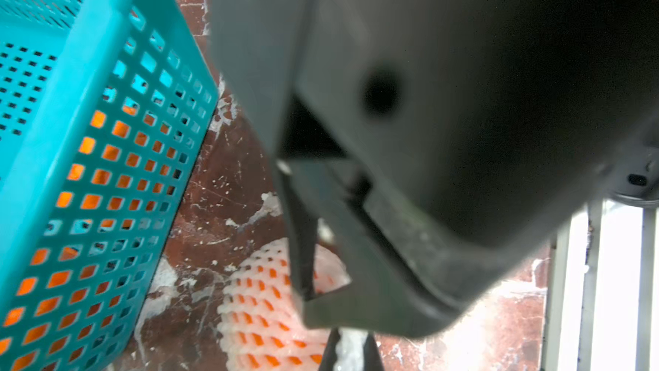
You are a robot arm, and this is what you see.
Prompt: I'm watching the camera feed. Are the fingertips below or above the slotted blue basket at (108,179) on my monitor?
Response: Below

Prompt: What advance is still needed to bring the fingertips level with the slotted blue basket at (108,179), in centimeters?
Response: 4.3 cm

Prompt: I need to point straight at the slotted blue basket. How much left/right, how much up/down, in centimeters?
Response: Left: 11.2 cm; up: 4.3 cm

